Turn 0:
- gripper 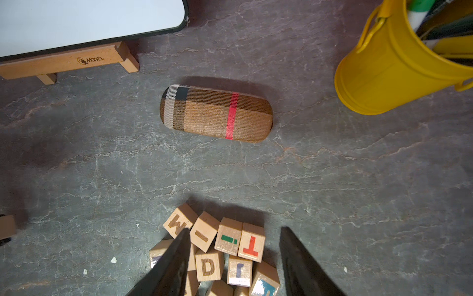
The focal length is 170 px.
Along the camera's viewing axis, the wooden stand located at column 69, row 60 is 23.0 cm out.
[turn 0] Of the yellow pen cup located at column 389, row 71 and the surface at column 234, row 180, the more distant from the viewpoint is the surface at column 234, row 180.
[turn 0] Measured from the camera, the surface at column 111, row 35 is 22.9 cm away.
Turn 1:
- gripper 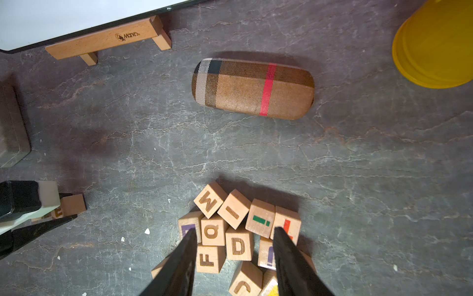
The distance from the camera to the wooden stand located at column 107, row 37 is 24.0 cm.
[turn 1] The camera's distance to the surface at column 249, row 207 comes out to 20.6 cm.
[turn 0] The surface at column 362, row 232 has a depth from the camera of 22.0 cm.
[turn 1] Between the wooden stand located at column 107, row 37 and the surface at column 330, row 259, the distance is 41.1 cm.
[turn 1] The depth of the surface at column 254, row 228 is 19.9 cm.
